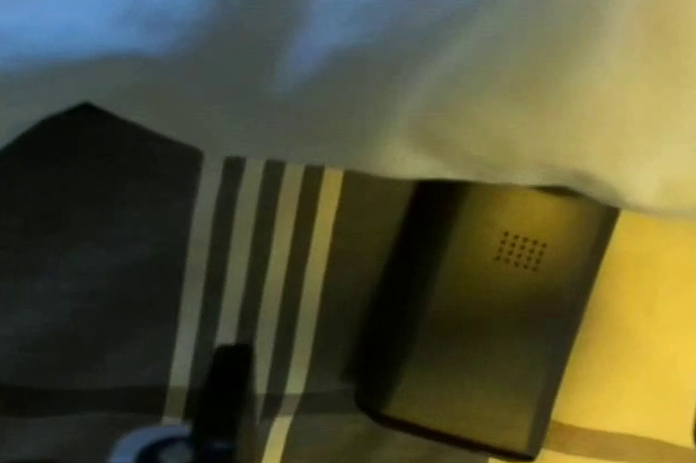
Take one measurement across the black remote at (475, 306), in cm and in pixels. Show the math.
Physical size ≈ 5.1 cm
Opposite edges: (383, 276), (573, 339)
Size in pixels = √((573 - 383)² + (339 - 276)²) = 200 px
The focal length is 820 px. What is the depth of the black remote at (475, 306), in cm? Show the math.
Depth = focal length × physical size / size in pixels = 820 × 5.1 / 200 = 20.9 cm
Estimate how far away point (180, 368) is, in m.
0.22
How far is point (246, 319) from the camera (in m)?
0.22
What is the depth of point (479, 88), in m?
0.14
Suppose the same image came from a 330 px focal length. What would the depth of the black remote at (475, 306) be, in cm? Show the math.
Depth = focal length × physical size / size in pixels = 330 × 5.1 / 200 = 8.4 cm
